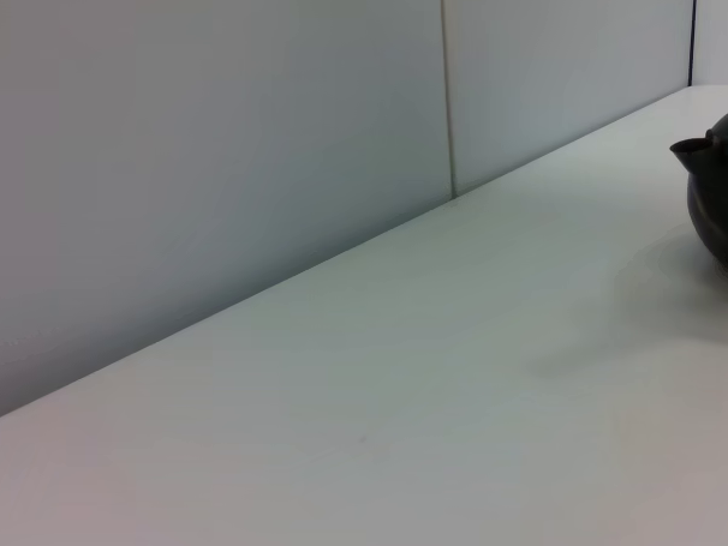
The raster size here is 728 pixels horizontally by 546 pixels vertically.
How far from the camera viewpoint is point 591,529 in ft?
0.789

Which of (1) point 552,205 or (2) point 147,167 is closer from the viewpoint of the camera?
(2) point 147,167

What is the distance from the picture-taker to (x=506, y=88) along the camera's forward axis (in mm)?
574

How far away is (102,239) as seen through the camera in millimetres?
378

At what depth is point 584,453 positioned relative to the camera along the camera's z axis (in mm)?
275

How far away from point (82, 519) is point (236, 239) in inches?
7.70

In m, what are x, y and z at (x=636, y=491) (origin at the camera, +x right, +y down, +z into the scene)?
(0.093, 0.075, 0.254)

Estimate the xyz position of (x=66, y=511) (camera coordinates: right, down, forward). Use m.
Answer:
(-0.113, 0.091, 0.280)

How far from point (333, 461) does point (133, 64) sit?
0.722 feet

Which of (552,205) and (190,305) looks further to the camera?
(552,205)

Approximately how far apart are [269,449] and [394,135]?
0.269 m

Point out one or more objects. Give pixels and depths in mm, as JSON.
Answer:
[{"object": "teapot", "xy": [721, 185], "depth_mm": 320}, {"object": "wall", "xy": [197, 149], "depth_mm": 401}]

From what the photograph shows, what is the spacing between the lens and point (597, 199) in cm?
51.6

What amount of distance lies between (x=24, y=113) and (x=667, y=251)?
347 millimetres

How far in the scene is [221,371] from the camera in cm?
36.1

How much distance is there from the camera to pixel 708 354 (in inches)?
12.78

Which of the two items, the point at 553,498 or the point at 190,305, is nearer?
the point at 553,498

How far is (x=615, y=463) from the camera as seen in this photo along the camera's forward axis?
0.267 meters
